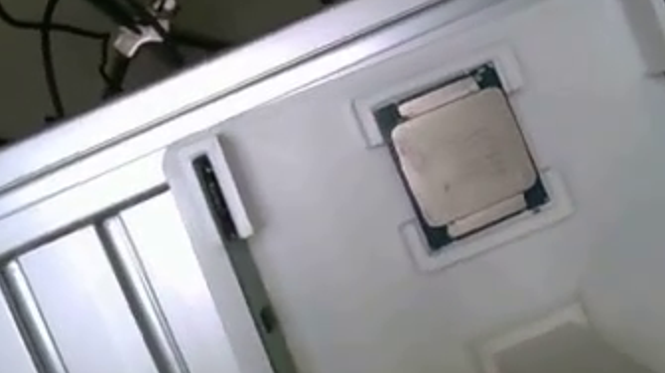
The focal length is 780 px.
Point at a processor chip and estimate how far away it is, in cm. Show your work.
Position in the image: (459, 147)
Endpoints: (433, 88), (490, 225)
Span in the image = sqrt((490 - 433)^2 + (225 - 88)^2) = 148 px
True span ≈ 5.1 cm
Distance = focal length * true span / span in the image = 780 * 5.1 / 148 = 26.9 cm
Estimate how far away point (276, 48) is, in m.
0.286
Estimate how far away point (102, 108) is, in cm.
28.3
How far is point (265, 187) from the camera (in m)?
0.277
